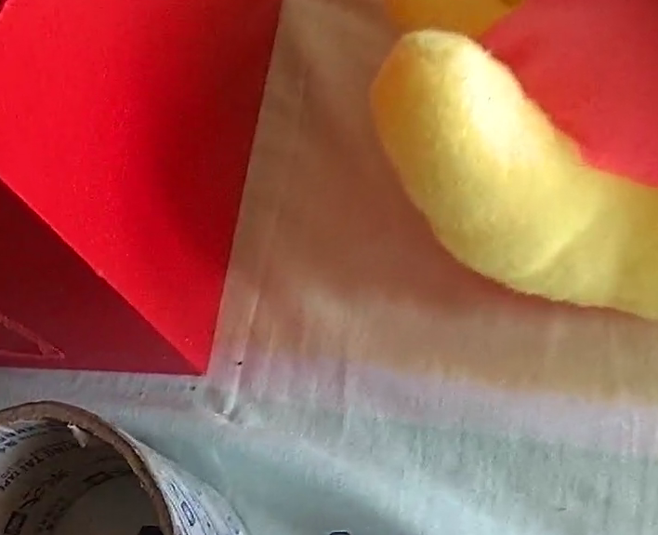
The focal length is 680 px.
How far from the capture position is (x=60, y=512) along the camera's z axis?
0.637 ft

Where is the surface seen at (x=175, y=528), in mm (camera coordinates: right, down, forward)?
(-29, 50, 124)

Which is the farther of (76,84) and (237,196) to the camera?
(237,196)

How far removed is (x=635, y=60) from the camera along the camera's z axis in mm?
155

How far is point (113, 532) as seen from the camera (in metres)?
0.191

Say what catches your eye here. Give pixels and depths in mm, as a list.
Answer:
- pale green cloth (523, 440): 181 mm

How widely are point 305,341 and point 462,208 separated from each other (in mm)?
80

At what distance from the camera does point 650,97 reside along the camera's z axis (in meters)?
0.153

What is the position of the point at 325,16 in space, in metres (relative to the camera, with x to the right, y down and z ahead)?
(0.001, -0.107, 0.282)

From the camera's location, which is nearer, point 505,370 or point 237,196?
point 505,370

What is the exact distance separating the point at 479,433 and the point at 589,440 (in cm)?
3.1

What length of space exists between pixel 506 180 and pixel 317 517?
10.3cm

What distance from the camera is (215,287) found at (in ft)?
0.723

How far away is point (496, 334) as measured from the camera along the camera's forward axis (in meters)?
0.198

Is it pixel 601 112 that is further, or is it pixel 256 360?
pixel 256 360

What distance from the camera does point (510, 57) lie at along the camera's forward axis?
16.2 cm

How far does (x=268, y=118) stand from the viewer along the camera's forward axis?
0.260 m

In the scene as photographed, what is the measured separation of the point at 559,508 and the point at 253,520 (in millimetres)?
86
